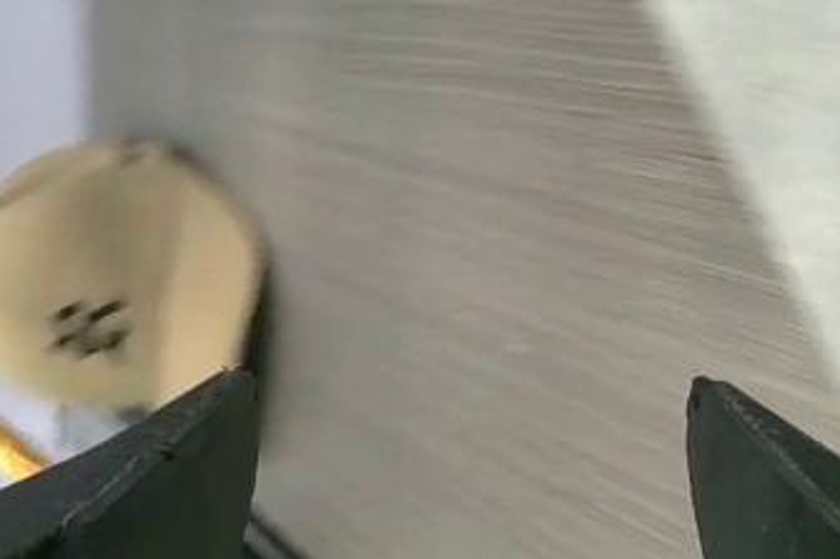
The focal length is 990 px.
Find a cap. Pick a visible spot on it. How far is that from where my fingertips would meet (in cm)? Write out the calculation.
Where the fingertips would meet: at (466, 398), depth ≈ 14.9 cm
Cap: at (106, 274), depth ≈ 56.3 cm
Forward = object depth − fingertip depth = 56.3 − 14.9 = 41.4 cm
Right of the fingertips ≈ -21.5 cm
Down from the fingertips ≈ -2.1 cm
Total distance = √(forward² + right² + down²) = √(41.4² + (-21.5)² + (-2.1)²) = 46.7 cm
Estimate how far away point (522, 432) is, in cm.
38.8
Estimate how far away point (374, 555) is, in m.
0.485
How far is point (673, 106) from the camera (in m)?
0.314
